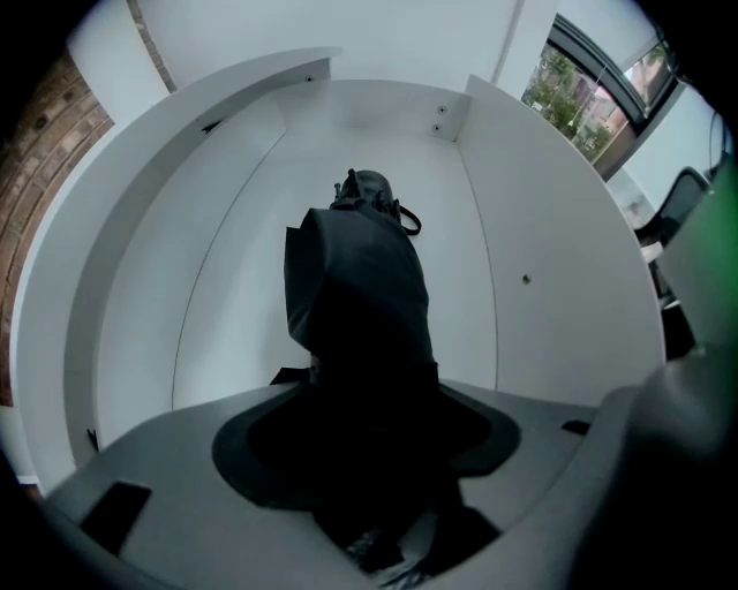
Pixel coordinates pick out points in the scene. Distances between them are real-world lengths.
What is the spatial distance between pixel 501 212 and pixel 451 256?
6.2cm

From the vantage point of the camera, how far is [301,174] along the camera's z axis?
0.173 meters

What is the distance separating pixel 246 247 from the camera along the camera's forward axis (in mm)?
142

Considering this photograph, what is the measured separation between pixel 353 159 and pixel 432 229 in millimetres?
136

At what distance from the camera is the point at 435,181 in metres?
0.173

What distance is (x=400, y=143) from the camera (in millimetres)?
197

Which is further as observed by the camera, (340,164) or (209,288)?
(340,164)

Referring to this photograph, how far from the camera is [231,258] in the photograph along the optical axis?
138mm

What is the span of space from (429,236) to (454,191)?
0.263ft

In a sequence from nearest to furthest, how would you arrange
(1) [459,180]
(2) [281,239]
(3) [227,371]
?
(3) [227,371]
(2) [281,239]
(1) [459,180]

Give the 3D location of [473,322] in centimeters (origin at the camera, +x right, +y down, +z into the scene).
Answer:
(8.4, 2.1, 12.5)

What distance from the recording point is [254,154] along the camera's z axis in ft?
0.556

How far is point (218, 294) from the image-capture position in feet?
0.419

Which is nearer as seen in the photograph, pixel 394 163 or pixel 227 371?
pixel 227 371

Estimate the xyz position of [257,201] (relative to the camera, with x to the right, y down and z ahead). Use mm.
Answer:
(-121, -105, 161)

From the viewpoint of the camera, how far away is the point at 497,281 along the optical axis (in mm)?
129

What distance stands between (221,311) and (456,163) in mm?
318

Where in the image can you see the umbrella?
(363, 281)
